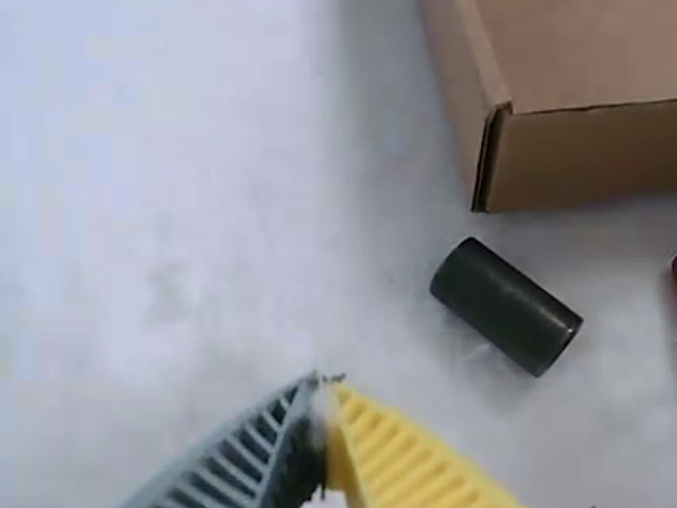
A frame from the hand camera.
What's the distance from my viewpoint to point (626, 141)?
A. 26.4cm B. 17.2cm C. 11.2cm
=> B
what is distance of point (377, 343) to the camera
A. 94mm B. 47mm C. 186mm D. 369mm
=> C
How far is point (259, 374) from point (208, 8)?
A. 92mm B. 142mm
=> B
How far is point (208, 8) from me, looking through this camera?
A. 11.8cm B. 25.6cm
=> B
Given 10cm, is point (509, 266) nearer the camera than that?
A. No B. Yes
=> A
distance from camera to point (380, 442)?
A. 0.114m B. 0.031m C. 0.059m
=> A
